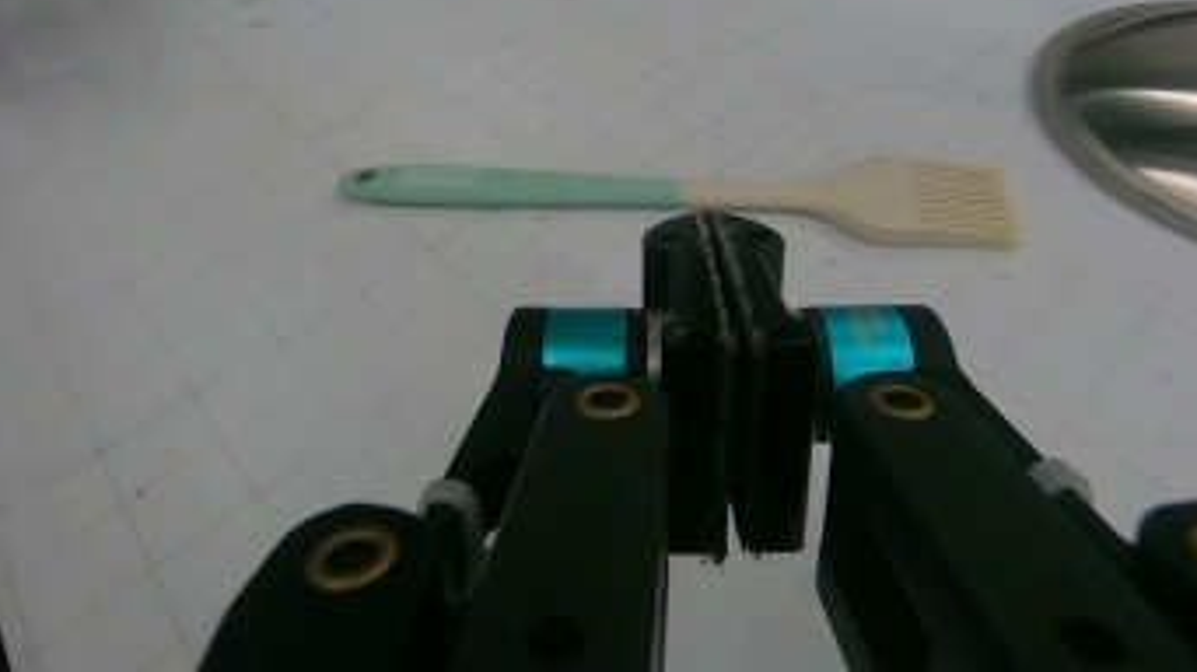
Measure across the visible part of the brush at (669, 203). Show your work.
Actual size ≈ 19.0 cm
Opposite edges: (383, 203), (1013, 203)
Apparent size = 1013 − 383 = 630 px
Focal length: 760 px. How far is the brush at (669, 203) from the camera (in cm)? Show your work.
Distance = focal length × actual size ÷ apparent size = 760 × 19.0 ÷ 630 = 22.9 cm
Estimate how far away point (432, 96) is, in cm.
28.3
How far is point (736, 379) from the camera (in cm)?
7.7
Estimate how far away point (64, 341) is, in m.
0.208
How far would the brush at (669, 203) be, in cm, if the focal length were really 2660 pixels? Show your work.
Distance = focal length × actual size ÷ apparent size = 2660 × 19.0 ÷ 630 = 80.2 cm
